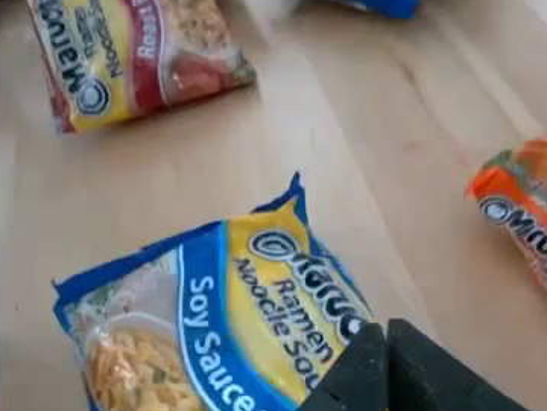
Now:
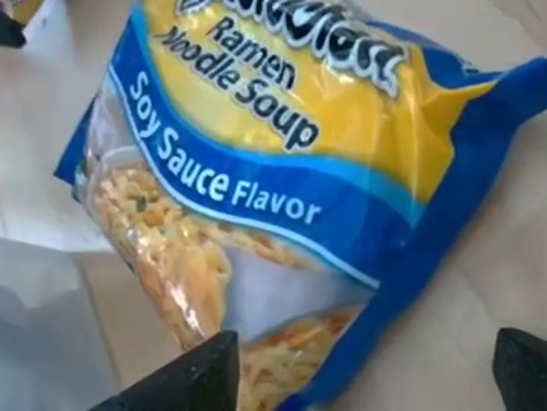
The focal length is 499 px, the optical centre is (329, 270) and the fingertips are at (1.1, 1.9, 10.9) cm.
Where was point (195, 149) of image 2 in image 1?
[230, 362]
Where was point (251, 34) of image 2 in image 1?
[305, 305]
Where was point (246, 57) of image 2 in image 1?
[297, 319]
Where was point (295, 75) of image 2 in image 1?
[331, 356]
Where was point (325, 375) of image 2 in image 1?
out of view
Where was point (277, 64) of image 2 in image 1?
[319, 340]
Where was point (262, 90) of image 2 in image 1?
[303, 352]
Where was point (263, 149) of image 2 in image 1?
[291, 396]
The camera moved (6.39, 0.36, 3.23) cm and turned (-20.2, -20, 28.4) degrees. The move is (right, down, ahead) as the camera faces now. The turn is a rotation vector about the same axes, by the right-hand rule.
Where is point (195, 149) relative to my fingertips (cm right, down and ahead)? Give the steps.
In image 1: (230, 362)
Lens distortion: small
Corrected for the turn = (230, 362) rotated by (20.2, 20, -28.4) degrees = (413, 182)
Parallax in x = 413 - 195 = 218 px
Pixels from centre = 413 - 329 = 84 px
Depth = (focal length · move right - pixels from centre · move ahead) / parallax = (499 · 6.39 - 84 · 3.23) / 218 = (3188.61 - 271.32) / 218 = 2917.29 / 218 = 13.4 cm
Right of the camera = (x - centre x) · depth / focal length = (195 - 329) · 13.4 / 499 = -3.6 cm
Down from the camera = (y - centre y) · depth / focal length = (149 - 270) · 13.4 / 499 = -3.2 cm
Offset = (right, down, depth) - fingertips = (-3.6, -3.2, 13.4) - (1.1, 1.9, 10.9) = (-4.7, -5.1, 2.5) cm
Is that point where the fingertips would close? no
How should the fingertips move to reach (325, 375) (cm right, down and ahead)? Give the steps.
In image 1: out of view, so can't triangulate
Depth ≈ 11.8 cm
Right of the camera = (x - centre x) · depth / focal length = (325 - 329) · 11.8 / 499 = -0.1 cm
Down from the camera = (y - centre y) · depth / focal length = (375 - 270) · 11.8 / 499 = 2.5 cm
Offset = (right, down, depth) - fingertips = (-0.1, 2.5, 11.8) - (1.1, 1.9, 10.9) = (-1.2, 0.6, 0.9) cm
Is that point where the fingertips would close? maybe
